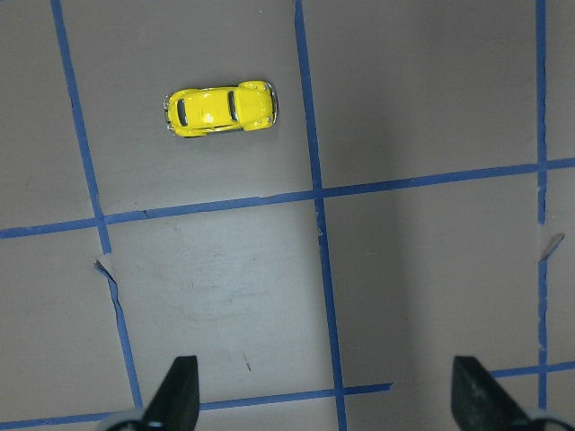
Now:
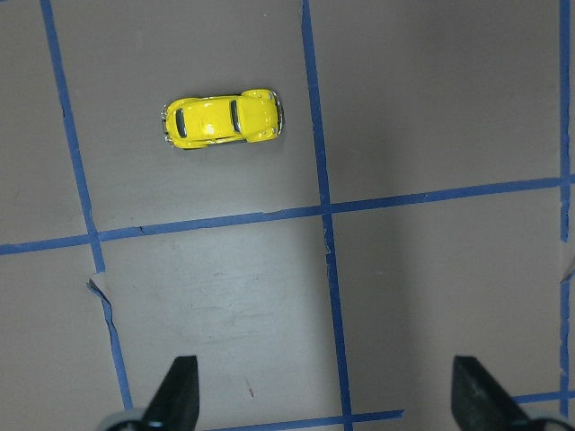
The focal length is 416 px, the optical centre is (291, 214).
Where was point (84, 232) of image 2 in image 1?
[92, 215]
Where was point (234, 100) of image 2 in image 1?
[231, 91]
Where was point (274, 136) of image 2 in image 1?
[269, 124]
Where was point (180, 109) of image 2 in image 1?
[181, 100]
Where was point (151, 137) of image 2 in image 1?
[154, 126]
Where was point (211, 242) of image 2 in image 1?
[211, 225]
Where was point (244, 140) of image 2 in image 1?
[241, 128]
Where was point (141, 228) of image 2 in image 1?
[145, 212]
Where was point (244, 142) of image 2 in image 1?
[241, 130]
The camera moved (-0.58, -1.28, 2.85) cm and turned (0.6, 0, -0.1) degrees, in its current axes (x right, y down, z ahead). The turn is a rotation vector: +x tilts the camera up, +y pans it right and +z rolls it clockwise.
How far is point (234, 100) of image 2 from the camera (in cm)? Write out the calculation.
Match in image 1: (231, 91)
Lens distortion: small
Corrected for the turn = (231, 91) rotated by (-0.6, 0, 0.1) degrees = (231, 96)
Disparity in y = 96 - 100 = -4 px, too small to triangulate
Estimated depth ~ 38.5 cm
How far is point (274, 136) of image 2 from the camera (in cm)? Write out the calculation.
Match in image 1: (269, 124)
Lens distortion: small
Corrected for the turn = (269, 124) rotated by (-0.6, 0, 0.1) degrees = (269, 129)
Disparity in y = 129 - 136 = -7 px, too small to triangulate
Estimated depth ~ 40.5 cm
